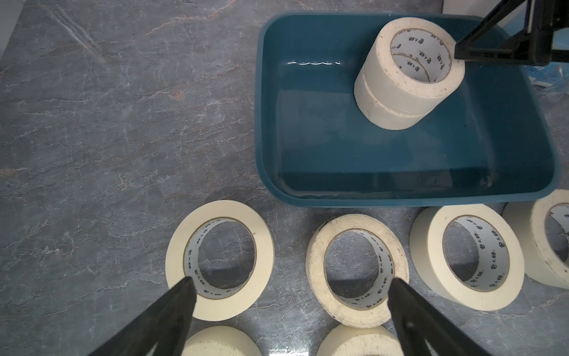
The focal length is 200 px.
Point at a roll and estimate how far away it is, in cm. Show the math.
Location: (220, 304)
Opposite edges: (185, 217), (255, 300)
Apparent span = sqrt((255 - 185)**2 + (300 - 217)**2) = 109 px
Real span ~ 11.5 cm
Depth = focal length * real span / apparent span = 200 * 11.5 / 109 = 21.1 cm
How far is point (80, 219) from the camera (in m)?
0.253
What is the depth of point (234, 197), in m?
0.270
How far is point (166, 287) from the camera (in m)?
0.238
